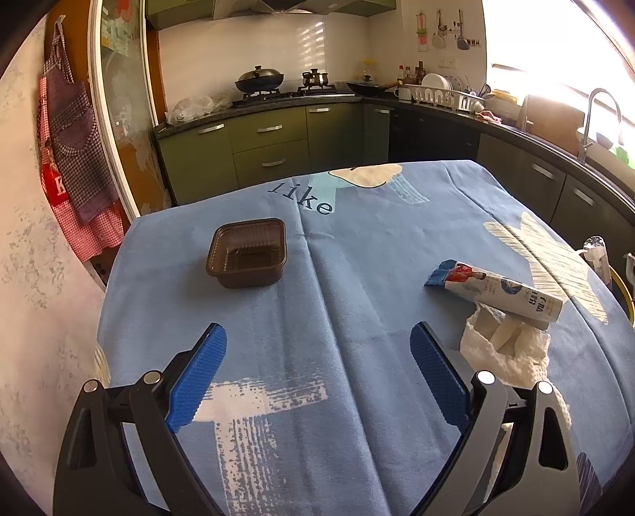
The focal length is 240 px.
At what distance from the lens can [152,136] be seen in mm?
995

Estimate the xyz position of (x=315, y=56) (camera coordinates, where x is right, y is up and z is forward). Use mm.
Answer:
(4, 1626, 1434)

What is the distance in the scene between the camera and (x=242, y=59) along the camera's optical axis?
49.96 inches

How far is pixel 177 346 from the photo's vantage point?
6.39 inches

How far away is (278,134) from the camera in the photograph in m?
1.285

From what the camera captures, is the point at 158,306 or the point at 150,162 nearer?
the point at 158,306

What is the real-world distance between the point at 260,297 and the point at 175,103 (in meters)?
1.856

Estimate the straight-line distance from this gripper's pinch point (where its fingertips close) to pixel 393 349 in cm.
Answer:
6.6

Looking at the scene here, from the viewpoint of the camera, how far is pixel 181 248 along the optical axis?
9.81 inches

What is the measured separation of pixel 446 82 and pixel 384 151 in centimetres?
64.2

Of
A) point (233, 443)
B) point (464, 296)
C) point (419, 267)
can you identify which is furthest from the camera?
point (419, 267)

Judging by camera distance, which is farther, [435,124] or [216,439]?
[435,124]

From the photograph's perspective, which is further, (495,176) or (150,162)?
(150,162)

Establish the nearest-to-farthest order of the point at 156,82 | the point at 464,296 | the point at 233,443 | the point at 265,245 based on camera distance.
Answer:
the point at 233,443, the point at 464,296, the point at 265,245, the point at 156,82

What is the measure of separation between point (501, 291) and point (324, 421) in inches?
6.23

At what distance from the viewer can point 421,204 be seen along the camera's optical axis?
0.998ft

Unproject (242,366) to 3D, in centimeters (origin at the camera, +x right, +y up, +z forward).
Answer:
(-5.0, -7.2, 15.3)

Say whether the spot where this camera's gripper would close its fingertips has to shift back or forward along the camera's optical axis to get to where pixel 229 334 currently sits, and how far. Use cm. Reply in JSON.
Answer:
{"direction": "forward", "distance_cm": 4.2}

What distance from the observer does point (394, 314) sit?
0.180 metres

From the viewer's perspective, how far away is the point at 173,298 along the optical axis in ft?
0.653

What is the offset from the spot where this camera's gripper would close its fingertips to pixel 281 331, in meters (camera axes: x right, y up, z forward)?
(-0.025, -0.016, 0.043)

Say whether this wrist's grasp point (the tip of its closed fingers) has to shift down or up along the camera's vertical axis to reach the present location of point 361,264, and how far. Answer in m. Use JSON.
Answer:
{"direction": "up", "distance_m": 0.033}

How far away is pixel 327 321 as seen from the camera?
17.8 centimetres

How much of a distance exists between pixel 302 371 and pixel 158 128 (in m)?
1.511

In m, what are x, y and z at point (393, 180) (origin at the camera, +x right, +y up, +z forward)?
(0.114, 0.119, 0.329)

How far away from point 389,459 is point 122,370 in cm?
20.8

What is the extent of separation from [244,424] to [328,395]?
5.6 centimetres
